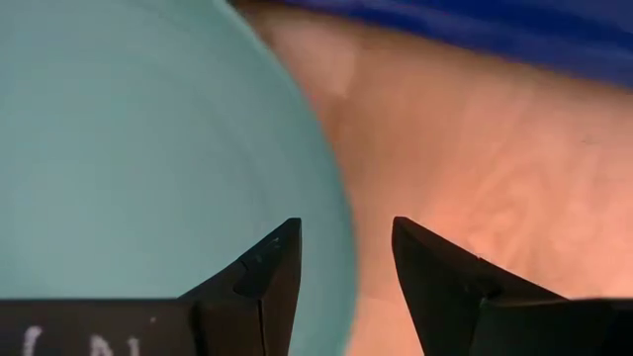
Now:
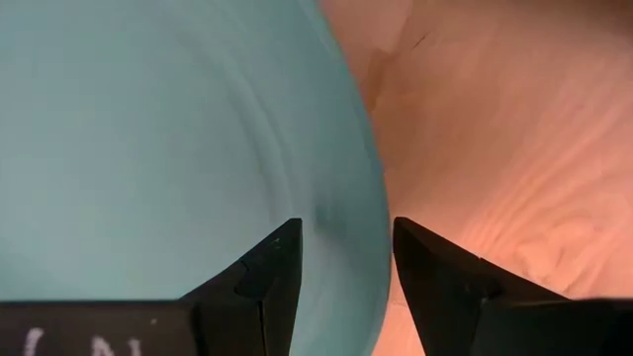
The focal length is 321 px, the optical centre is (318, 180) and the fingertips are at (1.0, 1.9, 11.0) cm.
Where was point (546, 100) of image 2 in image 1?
[457, 123]
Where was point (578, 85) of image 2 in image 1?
[476, 113]
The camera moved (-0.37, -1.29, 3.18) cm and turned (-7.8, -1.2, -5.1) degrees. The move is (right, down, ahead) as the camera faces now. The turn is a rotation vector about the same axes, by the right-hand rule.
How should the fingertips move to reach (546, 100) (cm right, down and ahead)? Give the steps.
Match in image 1: (457, 123)
Lens distortion: small
Corrected for the turn = (457, 123) rotated by (7.8, 1.2, 5.1) degrees = (476, 89)
Parallax in x = 476 − 546 = -70 px
Pixels from centre = 476 − 318 = 158 px
Depth = (focal length × move right − pixels from centre × move ahead) / parallax = (321 × (-0.37) − 158 × 3.18) / (-70) = (-118.77 − 502.44) / (-70) = -621.21 / (-70) = 8.9 cm
Right of the camera = (x − centre x) × depth / focal length = (546 − 318) × 8.9 / 321 = 6.3 cm
Down from the camera = (y − centre y) × depth / focal length = (100 − 180) × 8.9 / 321 = -2.2 cm
From the fingertips = (right, down, depth) − fingertips = (6.3, -2.2, 8.9) − (1.0, 1.9, 11.0) = (5.3, -4.1, -2.1) cm
If I closed now, would that point be between the fingertips? no
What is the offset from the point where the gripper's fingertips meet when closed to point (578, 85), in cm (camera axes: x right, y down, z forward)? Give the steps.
Match in image 1: (476, 113)
Lens distortion: small
Corrected for the turn = (476, 113) rotated by (7.8, 1.2, 5.1) degrees = (498, 80)
Parallax in x = 498 − 578 = -80 px
Pixels from centre = 498 − 318 = 180 px
Depth = (focal length × move right − pixels from centre × move ahead) / parallax = (321 × (-0.37) − 180 × 3.18) / (-80) = (-118.77 − 572.4) / (-80) = -691.17 / (-80) = 8.6 cm
Right of the camera = (x − centre x) × depth / focal length = (578 − 318) × 8.6 / 321 = 7.0 cm
Down from the camera = (y − centre y) × depth / focal length = (85 − 180) × 8.6 / 321 = -2.5 cm
From the fingertips = (right, down, depth) − fingertips = (7.0, -2.5, 8.6) − (1.0, 1.9, 11.0) = (6.0, -4.4, -2.4) cm
If I closed now, would that point be between the fingertips? no
